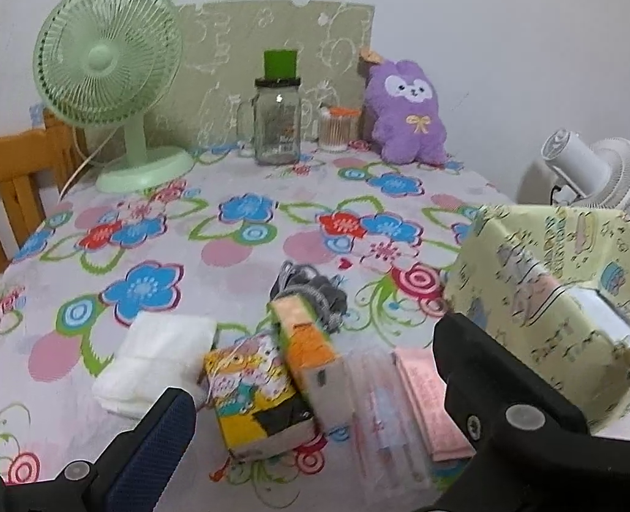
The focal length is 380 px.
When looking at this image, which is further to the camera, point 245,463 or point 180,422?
point 245,463

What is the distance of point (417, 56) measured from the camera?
2.185 feet

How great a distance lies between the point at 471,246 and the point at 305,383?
0.521 ft

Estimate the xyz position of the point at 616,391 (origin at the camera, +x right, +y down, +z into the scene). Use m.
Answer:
(0.152, 0.066, 0.136)

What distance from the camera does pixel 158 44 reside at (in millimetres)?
406

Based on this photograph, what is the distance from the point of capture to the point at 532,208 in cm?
26.1

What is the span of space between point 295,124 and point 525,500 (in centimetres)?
59.3

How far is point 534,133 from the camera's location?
0.792 m

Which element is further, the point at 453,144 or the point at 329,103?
the point at 453,144

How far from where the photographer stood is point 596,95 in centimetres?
74.2

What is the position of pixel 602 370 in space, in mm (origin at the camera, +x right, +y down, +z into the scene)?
(139, 53, 137)

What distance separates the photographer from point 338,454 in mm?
200

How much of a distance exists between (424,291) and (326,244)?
11.7 centimetres

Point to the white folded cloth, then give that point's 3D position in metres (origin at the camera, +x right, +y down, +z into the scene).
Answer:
(155,359), at (-0.106, 0.065, 0.226)

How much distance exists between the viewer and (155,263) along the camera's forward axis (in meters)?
0.365

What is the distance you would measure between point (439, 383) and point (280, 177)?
1.326ft

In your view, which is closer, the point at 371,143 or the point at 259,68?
the point at 259,68

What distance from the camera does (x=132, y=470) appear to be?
0.072 m
